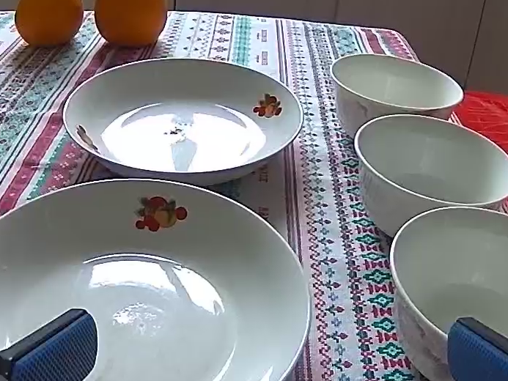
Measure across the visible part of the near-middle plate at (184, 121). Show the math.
Physical span ≈ 17.9 cm
Edges: (64, 106), (298, 133)
Span in the image = √((298 − 64)² + (133 − 106)²) = 236 px
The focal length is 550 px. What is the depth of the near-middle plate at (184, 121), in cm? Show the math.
Distance = focal length × physical span / span in the image = 550 × 17.9 / 236 = 41.7 cm
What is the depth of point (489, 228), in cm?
28.7
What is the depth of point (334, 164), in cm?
41.5
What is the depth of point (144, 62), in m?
0.462
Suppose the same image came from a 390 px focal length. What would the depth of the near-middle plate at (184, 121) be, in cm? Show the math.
Distance = focal length × physical span / span in the image = 390 × 17.9 / 236 = 29.6 cm
